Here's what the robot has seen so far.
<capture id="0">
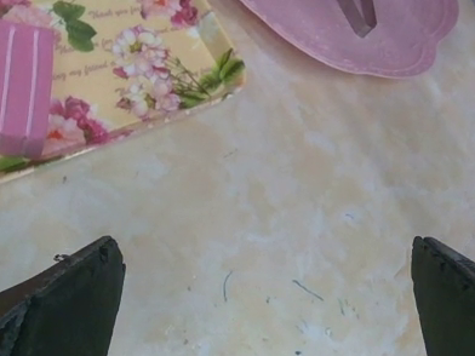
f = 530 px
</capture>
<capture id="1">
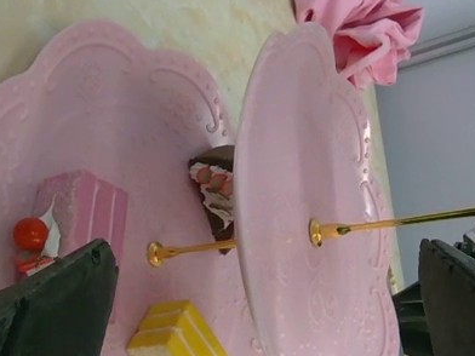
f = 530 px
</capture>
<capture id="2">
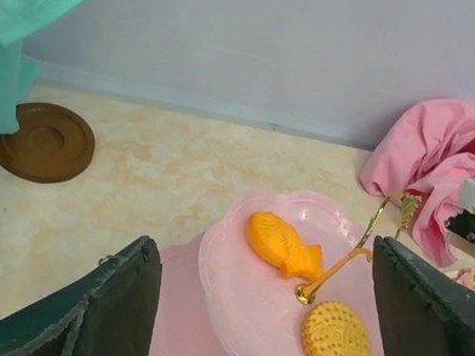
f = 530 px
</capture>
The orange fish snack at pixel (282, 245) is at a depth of 341mm.
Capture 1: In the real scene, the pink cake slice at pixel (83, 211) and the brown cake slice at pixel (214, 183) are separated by 124mm, point to point.
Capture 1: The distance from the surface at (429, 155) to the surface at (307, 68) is 672mm.
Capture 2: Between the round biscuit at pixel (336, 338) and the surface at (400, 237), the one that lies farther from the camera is the surface at (400, 237).
